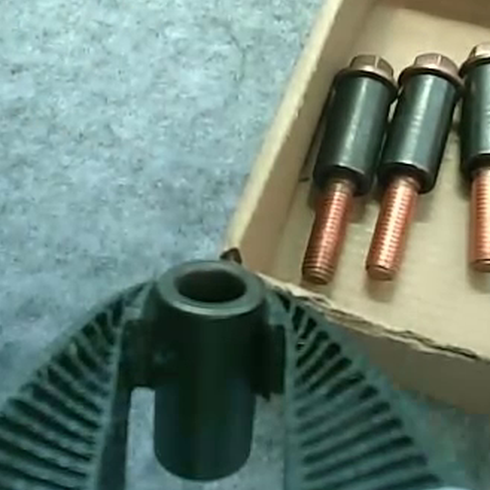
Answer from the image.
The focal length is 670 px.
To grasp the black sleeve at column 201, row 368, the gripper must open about 2 cm.
